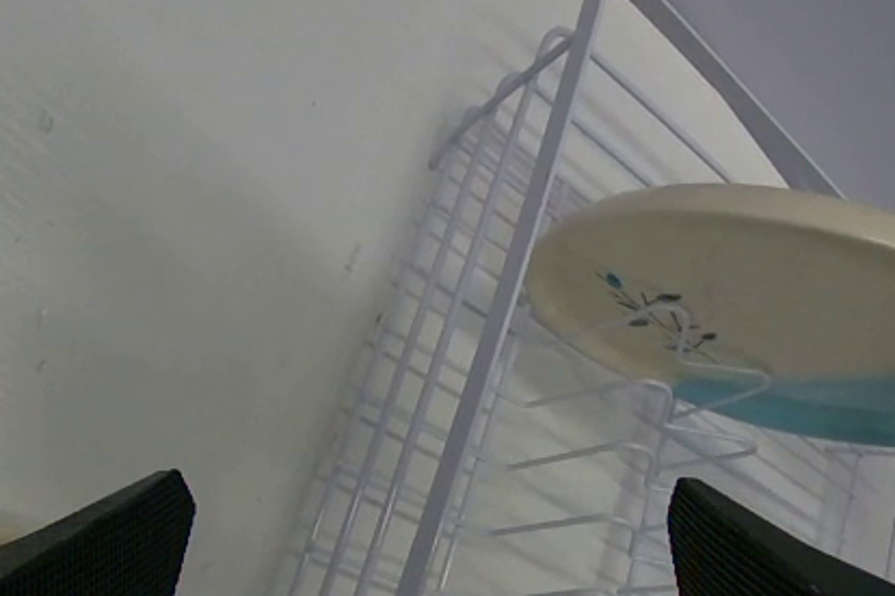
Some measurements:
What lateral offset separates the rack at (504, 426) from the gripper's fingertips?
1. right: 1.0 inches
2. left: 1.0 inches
1. right: 1.0 inches
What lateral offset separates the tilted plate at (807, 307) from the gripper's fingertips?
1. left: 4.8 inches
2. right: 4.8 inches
2. right: 4.8 inches
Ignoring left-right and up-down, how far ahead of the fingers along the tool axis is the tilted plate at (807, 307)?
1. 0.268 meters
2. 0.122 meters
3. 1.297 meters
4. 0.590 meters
2. 0.122 meters
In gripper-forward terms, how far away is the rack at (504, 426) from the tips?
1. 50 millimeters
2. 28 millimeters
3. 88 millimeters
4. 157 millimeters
4. 157 millimeters
